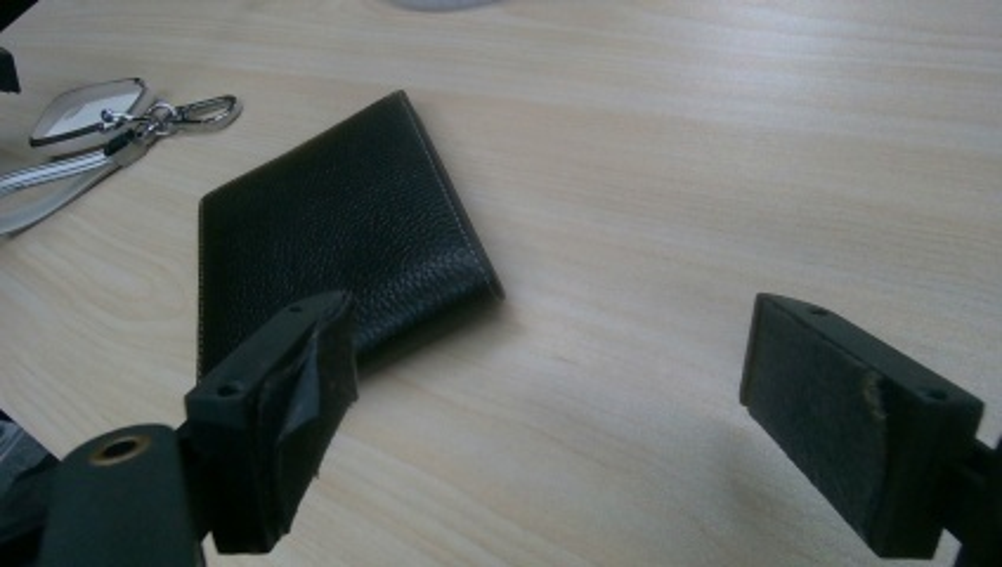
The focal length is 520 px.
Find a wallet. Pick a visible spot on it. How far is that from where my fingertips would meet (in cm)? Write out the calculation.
Where the fingertips would meet: at (540, 313), depth ~ 11.2 cm
Wallet: at (343, 218), depth ~ 17.7 cm
Ahead = object depth - fingertip depth = 17.7 - 11.2 = 6.5 cm
Right of the fingertips ~ -6.3 cm
Down from the fingertips ~ -2.9 cm
Total distance = sqrt(ahead**2 + right**2 + down**2) = sqrt(6.5**2 + (-6.3)**2 + (-2.9)**2) = 9.5 cm
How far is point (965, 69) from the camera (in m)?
0.16
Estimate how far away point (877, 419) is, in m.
0.07
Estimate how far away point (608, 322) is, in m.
0.15
